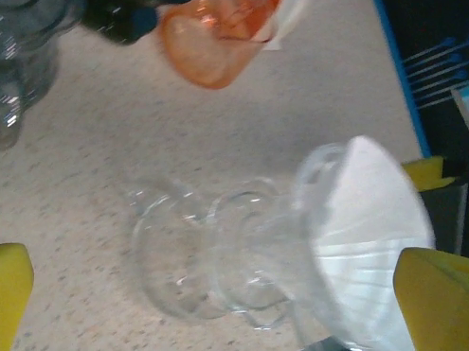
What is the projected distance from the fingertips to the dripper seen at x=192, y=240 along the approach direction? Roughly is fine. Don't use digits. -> eighteen centimetres
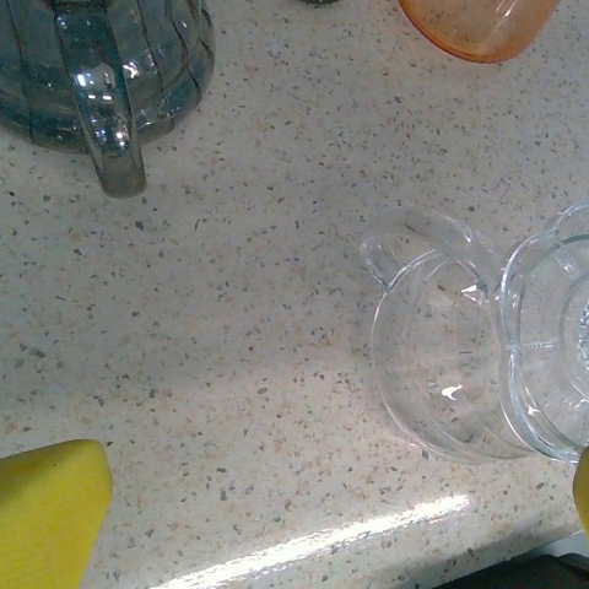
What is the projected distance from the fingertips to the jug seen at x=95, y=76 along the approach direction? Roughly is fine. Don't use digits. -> eight centimetres
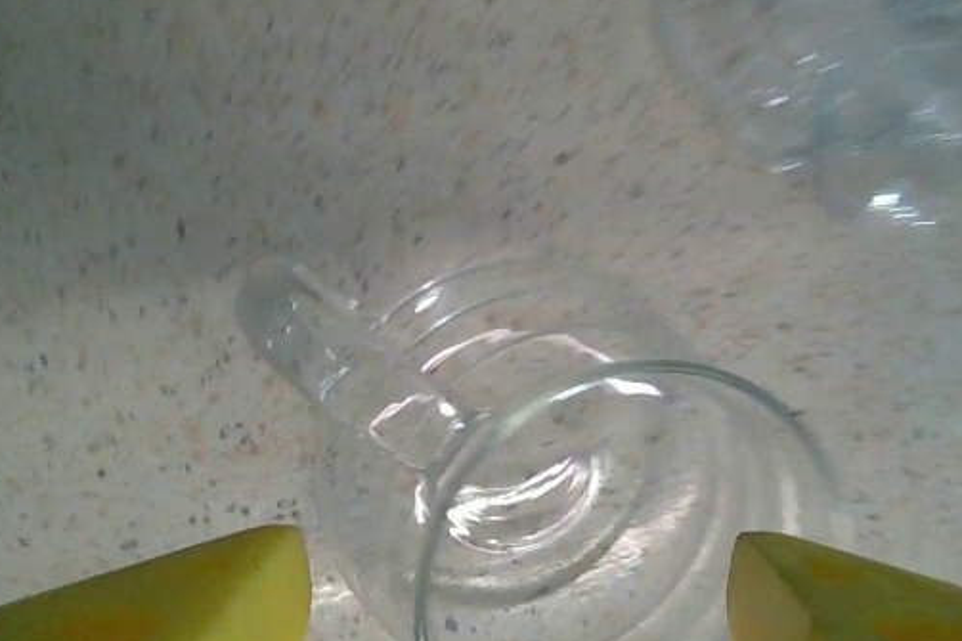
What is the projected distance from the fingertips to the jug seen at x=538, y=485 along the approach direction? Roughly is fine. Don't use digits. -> ten centimetres
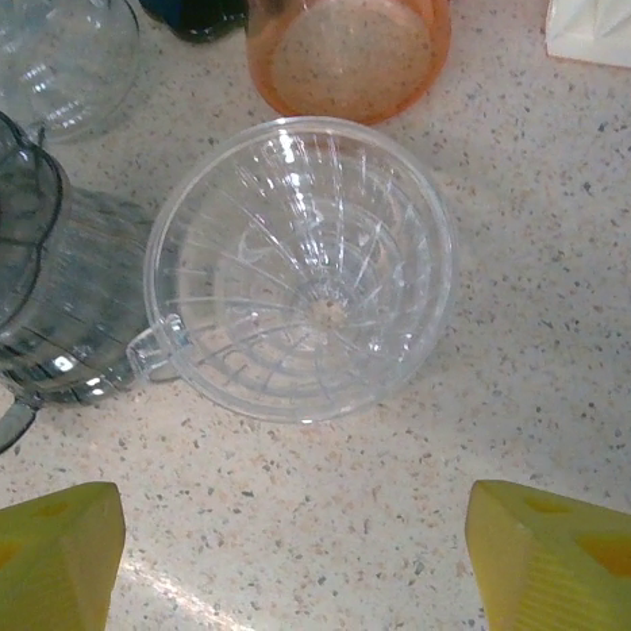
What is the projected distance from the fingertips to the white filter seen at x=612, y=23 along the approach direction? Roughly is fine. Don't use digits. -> twenty-one centimetres
